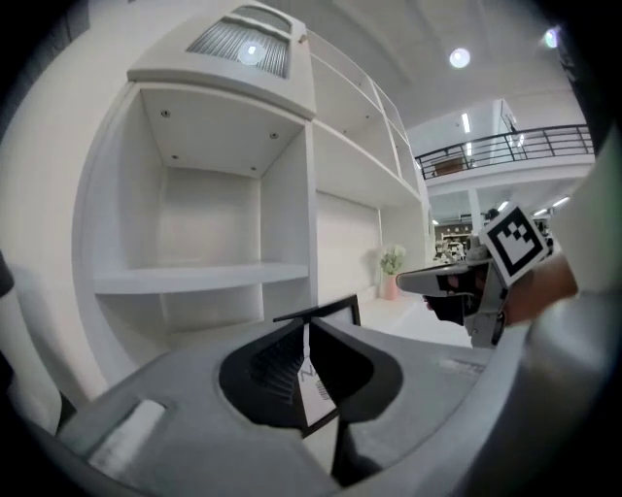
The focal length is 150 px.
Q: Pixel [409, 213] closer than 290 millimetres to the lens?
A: nope
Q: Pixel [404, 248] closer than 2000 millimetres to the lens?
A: yep
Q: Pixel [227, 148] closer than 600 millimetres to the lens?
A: yep
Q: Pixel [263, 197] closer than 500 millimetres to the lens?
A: yep
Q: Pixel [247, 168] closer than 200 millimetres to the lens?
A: nope
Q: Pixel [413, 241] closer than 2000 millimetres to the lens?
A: yep
